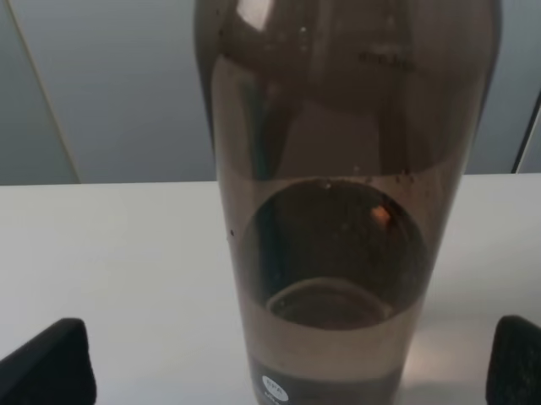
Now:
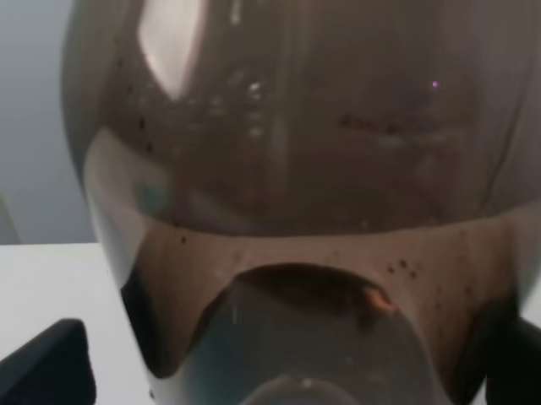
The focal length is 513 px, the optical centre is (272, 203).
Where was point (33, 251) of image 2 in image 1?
[103, 192]
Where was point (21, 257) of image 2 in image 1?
[94, 198]
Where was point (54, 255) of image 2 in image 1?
[121, 196]
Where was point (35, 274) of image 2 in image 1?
[107, 211]
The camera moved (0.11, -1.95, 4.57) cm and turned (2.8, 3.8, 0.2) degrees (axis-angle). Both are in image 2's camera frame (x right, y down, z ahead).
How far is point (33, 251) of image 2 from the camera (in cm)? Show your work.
Same point in image 1: (103, 192)
Lens distortion: small
Corrected for the turn = (103, 192) rotated by (-2.8, -3.8, -0.2) degrees = (64, 218)
Shift in y = 218 - 251 = -33 px
Pixels from centre = 218 - 203 = 15 px
Depth = (focal length * move down - pixels from centre * move ahead) / shift = (513 * (-1.95) - 15 * 4.57) / (-33) = (-1000.35 - 68.55) / (-33) = -1068.9 / (-33) = 32.4 cm
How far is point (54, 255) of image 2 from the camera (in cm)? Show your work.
Same point in image 1: (121, 196)
Lens distortion: small
Corrected for the turn = (121, 196) rotated by (-2.8, -3.8, -0.2) degrees = (83, 222)
Shift in y = 222 - 255 = -33 px
Pixels from centre = 222 - 203 = 19 px
Depth = (focal length * move down - pixels from centre * move ahead) / shift = (513 * (-1.95) - 19 * 4.57) / (-33) = (-1000.35 - 86.83) / (-33) = -1087.18 / (-33) = 32.9 cm
